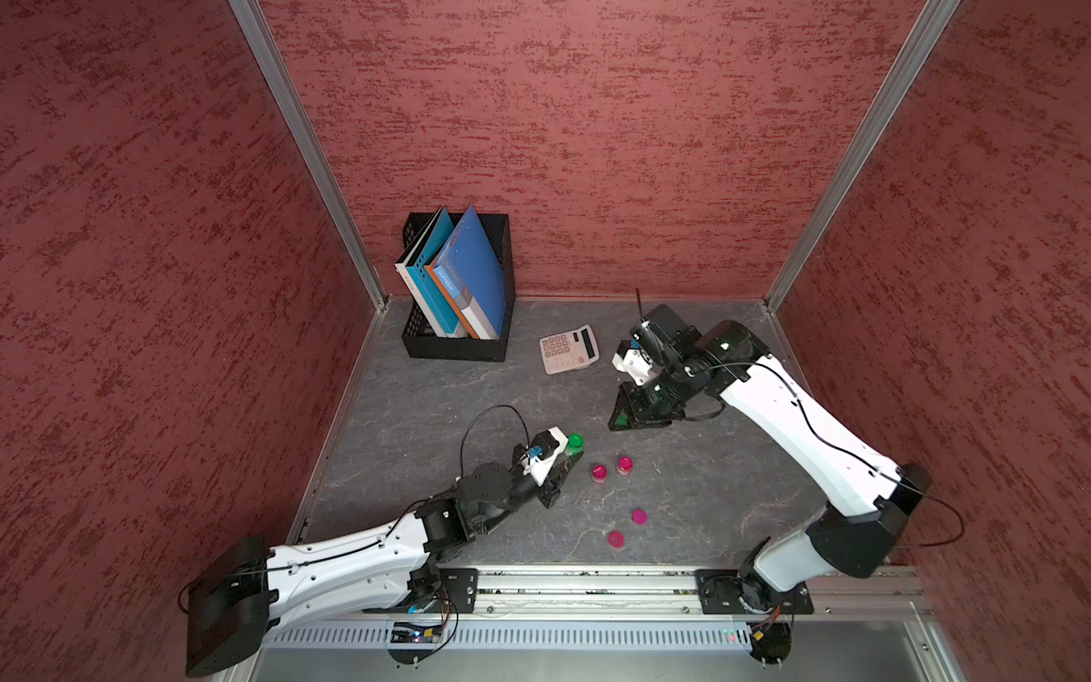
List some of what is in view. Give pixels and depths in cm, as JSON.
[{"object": "black mesh file holder", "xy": [420, 333], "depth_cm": 113.7}, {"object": "pink calculator", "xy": [568, 350], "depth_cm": 109.1}, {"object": "orange spine book", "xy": [431, 269], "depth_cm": 87.9}, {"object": "blue book", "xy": [471, 270], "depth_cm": 106.3}, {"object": "pink paint jar", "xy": [599, 473], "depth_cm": 88.0}, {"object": "teal book", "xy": [440, 228], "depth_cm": 96.3}]
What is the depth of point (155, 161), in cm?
57.3
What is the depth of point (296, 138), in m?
0.868
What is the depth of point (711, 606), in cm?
73.7
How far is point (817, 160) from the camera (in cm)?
93.9
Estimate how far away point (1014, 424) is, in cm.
60.9
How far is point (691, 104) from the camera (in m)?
0.837
